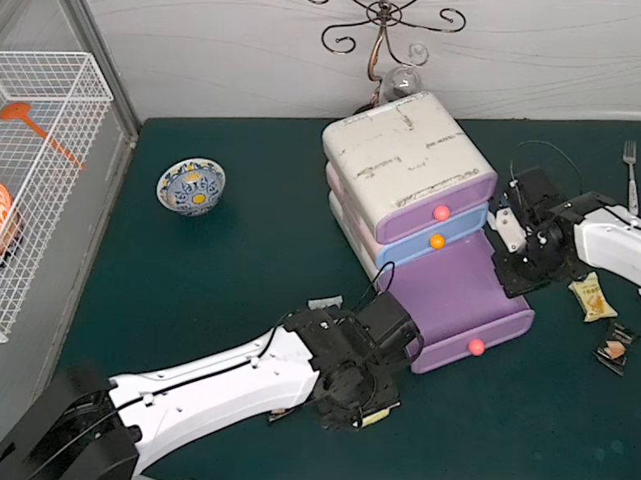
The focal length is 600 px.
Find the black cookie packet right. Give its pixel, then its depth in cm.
(613, 352), 91.0 cm
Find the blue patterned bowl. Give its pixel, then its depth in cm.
(190, 186), 110.3 cm
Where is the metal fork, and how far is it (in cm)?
(630, 151), 119.7 cm
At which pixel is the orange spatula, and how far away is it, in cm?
(17, 110), 79.4 cm
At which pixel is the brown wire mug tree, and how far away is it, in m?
(388, 19), 0.943 m
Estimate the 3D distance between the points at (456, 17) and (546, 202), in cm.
34.7
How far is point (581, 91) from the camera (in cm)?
121.4
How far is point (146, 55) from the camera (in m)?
1.123
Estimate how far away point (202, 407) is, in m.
0.480
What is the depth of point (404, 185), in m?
0.858
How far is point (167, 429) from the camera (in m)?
0.453
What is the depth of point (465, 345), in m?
0.869
